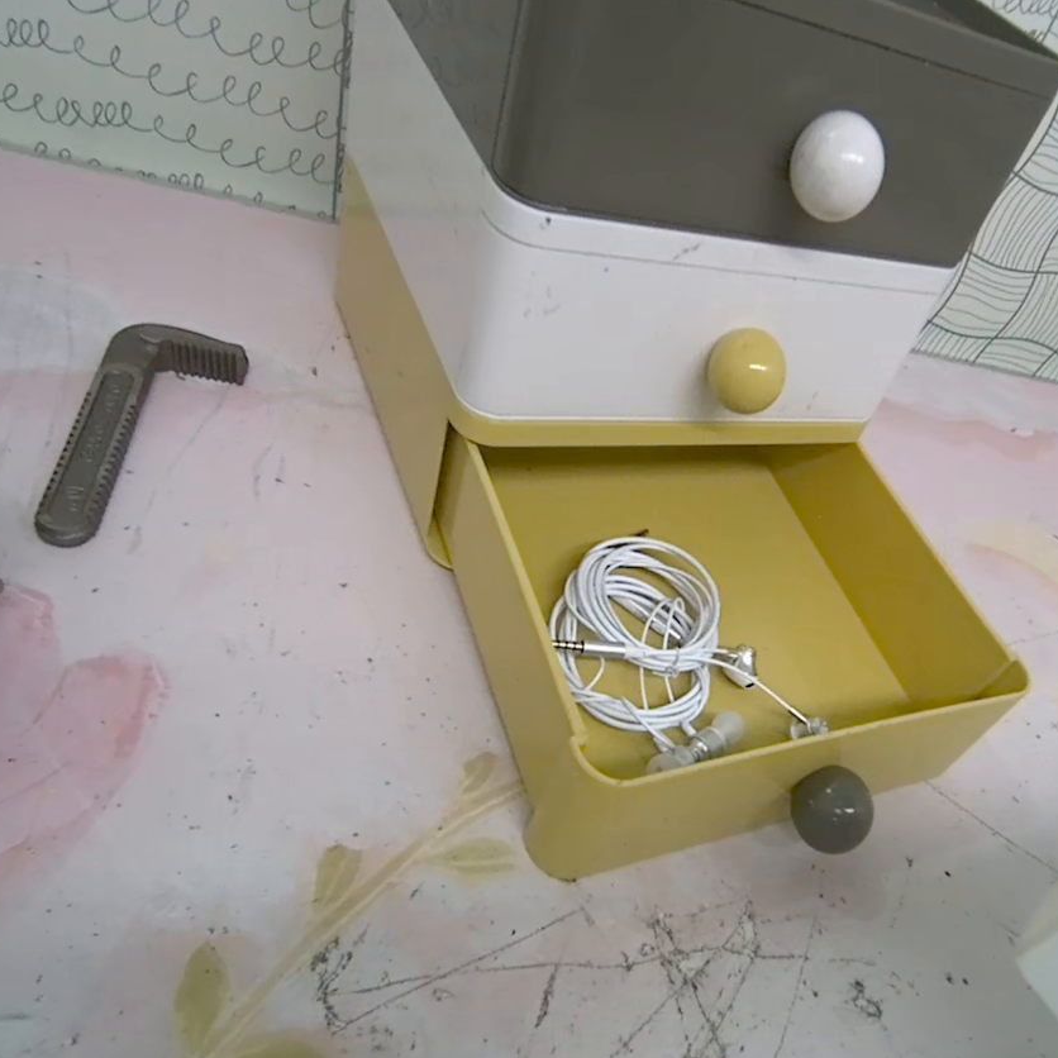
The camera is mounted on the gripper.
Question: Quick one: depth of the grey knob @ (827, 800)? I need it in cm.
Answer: ~29.2 centimeters.

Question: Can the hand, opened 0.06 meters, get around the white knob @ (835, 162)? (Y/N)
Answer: Y.

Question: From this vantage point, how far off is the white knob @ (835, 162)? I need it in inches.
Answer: ~10.1 inches.

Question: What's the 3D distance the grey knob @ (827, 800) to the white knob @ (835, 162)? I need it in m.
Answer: ~0.189 meters.

